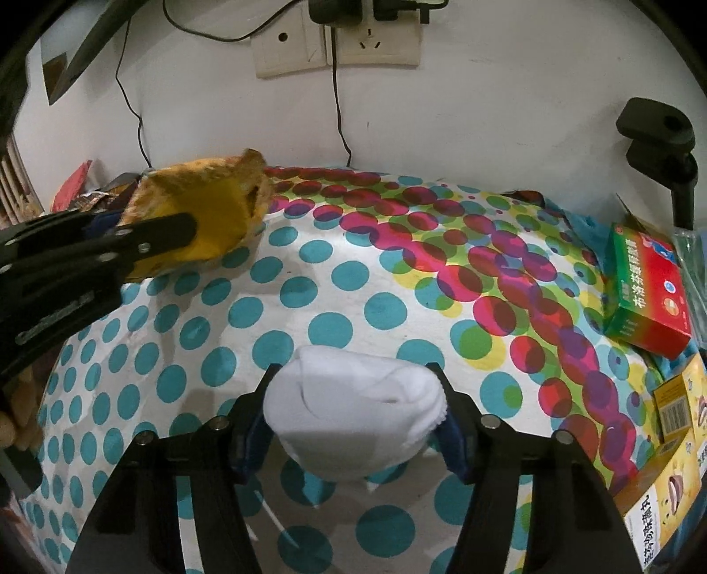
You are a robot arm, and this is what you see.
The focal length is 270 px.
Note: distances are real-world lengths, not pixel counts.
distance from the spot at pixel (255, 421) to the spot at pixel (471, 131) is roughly 269 mm
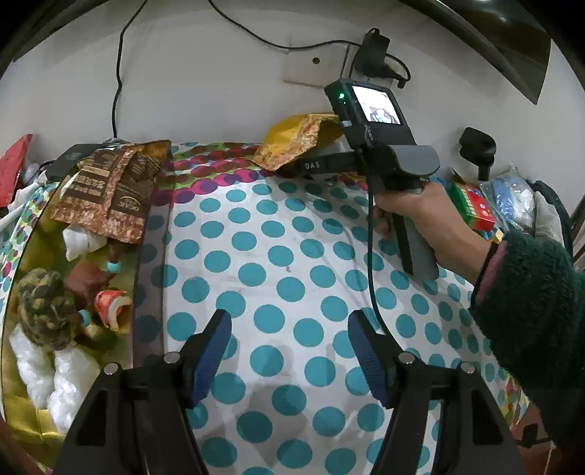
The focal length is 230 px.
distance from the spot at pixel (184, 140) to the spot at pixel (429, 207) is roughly 382 mm
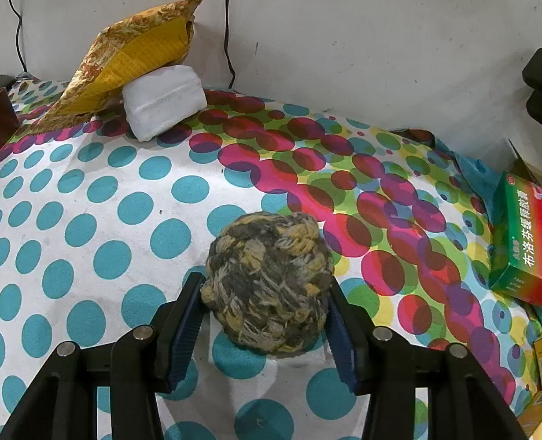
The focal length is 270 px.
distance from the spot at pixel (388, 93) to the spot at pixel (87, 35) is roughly 351 mm
